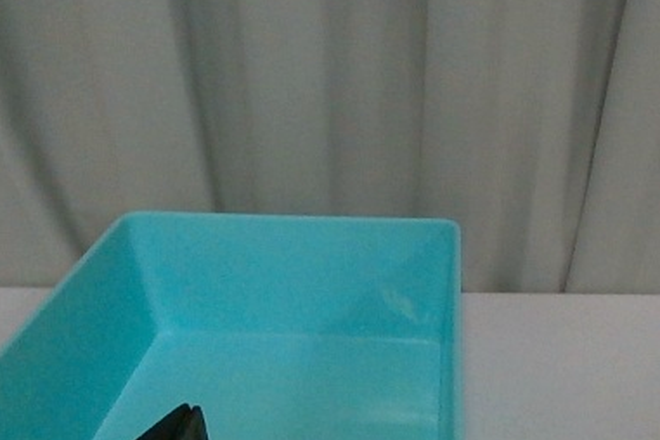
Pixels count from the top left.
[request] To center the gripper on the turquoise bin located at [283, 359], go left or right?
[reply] left
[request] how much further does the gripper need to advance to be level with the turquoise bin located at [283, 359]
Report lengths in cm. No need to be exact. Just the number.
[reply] 32
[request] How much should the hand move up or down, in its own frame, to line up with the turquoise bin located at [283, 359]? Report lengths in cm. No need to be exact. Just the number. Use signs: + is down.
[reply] 24
